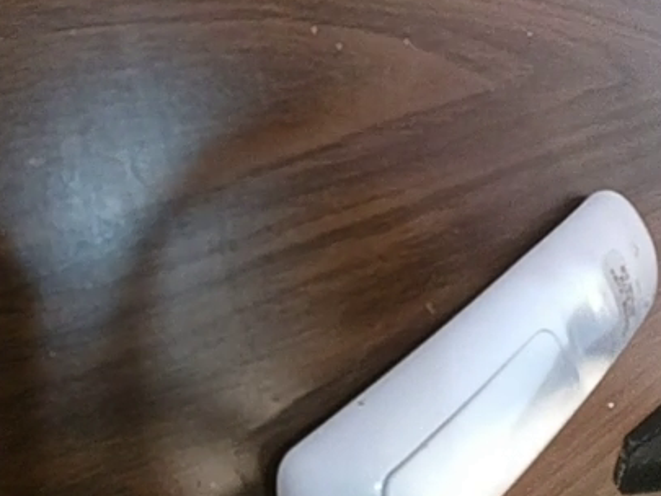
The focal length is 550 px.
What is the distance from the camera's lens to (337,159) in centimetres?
12.1

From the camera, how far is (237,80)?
0.359 ft

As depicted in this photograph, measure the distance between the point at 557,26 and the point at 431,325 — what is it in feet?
0.374

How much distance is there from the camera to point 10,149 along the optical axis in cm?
8.7

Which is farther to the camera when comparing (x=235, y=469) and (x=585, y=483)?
(x=585, y=483)

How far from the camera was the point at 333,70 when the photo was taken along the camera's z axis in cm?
12.2

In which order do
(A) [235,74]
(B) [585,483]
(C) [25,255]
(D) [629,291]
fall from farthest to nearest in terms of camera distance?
(B) [585,483], (D) [629,291], (A) [235,74], (C) [25,255]

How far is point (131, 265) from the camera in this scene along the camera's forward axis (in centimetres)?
9.8

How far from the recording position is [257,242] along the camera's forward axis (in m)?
0.111

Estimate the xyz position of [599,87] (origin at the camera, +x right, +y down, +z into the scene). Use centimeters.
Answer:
(9.8, -6.0, 17.9)

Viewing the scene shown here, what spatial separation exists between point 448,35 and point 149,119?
0.278 ft

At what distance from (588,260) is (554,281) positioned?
0.049 ft

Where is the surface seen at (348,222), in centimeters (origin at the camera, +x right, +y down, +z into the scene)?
(0.4, -0.6, 12.2)

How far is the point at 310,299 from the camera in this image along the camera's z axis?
11.6cm

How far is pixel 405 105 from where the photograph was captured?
0.132 m

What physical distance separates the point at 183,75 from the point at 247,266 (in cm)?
4.1

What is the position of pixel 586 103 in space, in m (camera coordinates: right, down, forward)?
(0.089, -0.051, 0.174)

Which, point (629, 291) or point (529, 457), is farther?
point (629, 291)

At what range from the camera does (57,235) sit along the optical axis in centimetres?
9.1

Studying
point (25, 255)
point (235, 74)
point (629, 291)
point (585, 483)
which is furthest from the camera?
point (585, 483)

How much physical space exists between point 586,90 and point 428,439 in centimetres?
13.6

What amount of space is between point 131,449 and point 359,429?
0.046 metres
